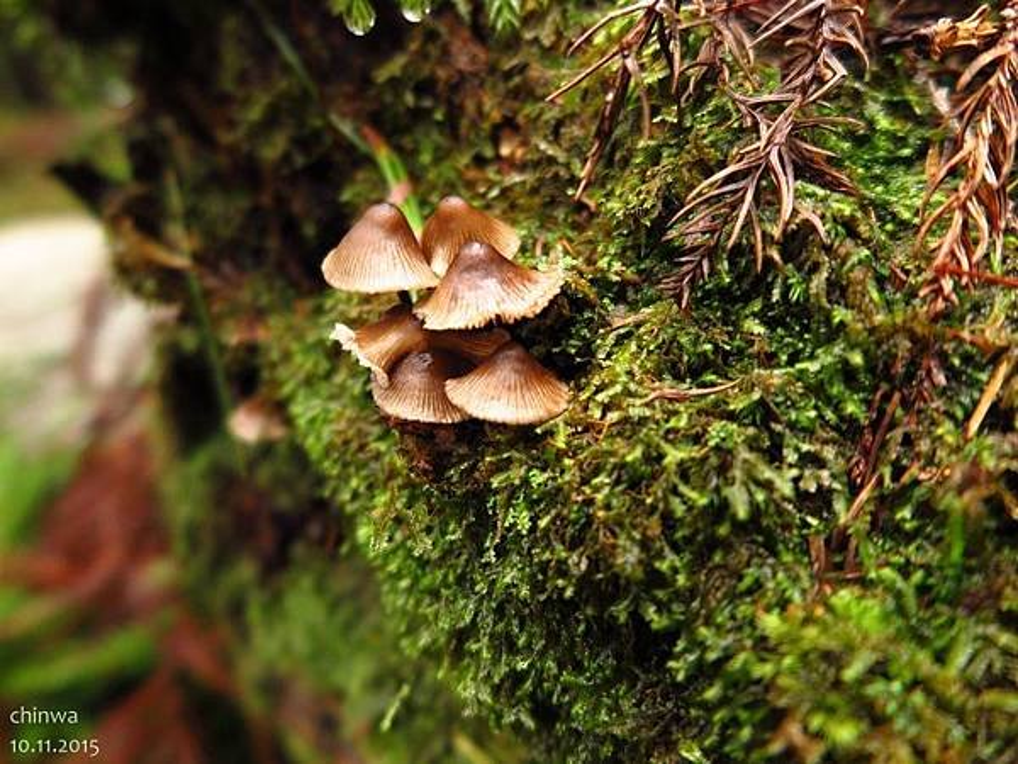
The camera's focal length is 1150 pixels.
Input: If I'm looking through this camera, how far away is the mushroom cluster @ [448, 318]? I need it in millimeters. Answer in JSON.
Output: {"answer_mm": 120}
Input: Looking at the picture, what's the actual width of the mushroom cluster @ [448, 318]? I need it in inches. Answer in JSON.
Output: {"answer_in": 1.1}
